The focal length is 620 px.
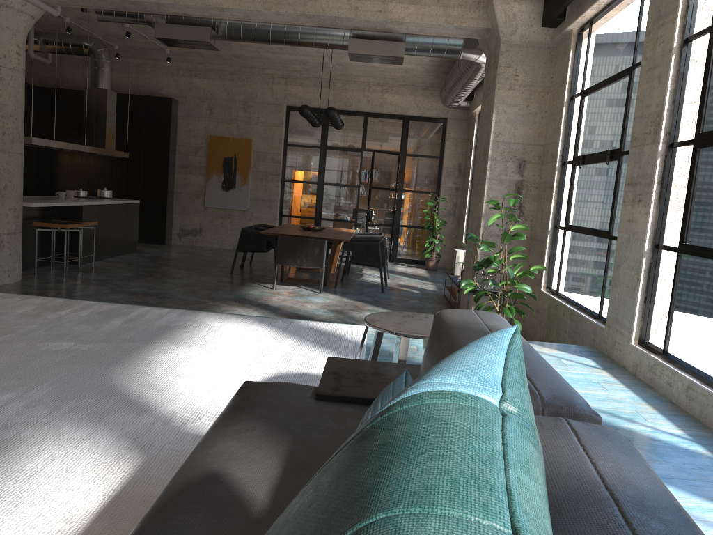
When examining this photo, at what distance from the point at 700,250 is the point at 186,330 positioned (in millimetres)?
3083

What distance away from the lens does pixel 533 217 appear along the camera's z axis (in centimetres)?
669

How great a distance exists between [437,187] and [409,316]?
1081cm

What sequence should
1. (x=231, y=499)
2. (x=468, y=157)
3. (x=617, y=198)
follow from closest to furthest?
(x=231, y=499), (x=617, y=198), (x=468, y=157)

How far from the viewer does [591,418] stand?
0.99 metres

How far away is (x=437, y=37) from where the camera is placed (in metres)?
7.44

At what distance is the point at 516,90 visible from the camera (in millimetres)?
6544

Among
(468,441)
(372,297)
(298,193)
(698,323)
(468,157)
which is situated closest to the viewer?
(468,441)

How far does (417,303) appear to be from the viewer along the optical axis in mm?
8461

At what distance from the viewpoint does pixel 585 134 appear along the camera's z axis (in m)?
5.46

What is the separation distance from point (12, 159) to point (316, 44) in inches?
152

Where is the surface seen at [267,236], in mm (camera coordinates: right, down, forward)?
(-1379, -481, 9592)

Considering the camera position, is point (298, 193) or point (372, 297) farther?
point (298, 193)

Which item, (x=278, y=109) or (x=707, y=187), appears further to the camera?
(x=278, y=109)

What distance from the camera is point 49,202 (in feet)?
27.4

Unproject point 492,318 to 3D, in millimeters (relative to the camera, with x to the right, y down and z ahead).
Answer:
(359, 135, 1626)

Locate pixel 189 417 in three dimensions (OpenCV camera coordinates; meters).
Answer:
(-0.69, 0.62, 2.55)

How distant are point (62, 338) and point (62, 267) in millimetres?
6008

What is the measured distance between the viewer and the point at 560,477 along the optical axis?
71cm

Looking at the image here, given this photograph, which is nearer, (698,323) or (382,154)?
(698,323)

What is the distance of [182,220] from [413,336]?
11.7 meters

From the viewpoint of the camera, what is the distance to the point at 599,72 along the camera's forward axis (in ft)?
17.2

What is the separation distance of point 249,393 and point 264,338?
2136 millimetres
